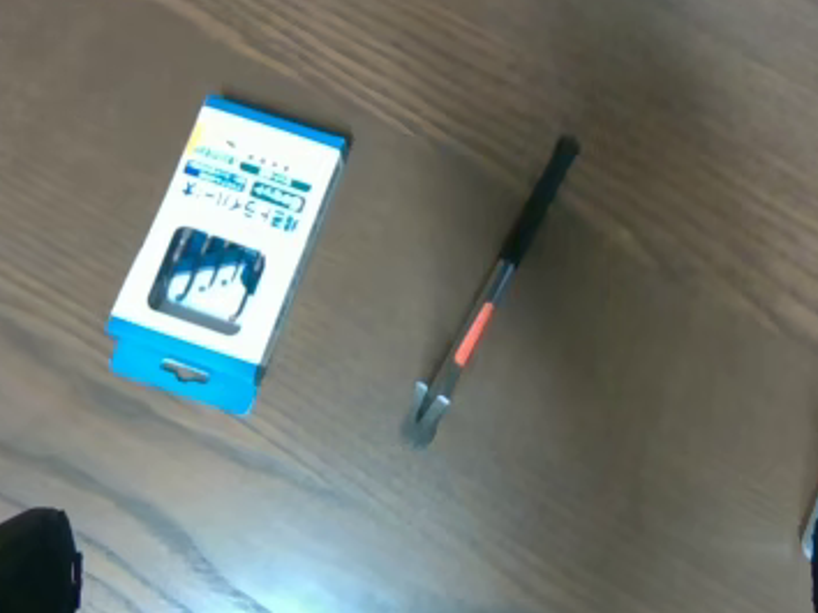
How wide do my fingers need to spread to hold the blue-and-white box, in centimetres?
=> 8.0 cm.
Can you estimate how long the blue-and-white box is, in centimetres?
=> 14.9 cm.
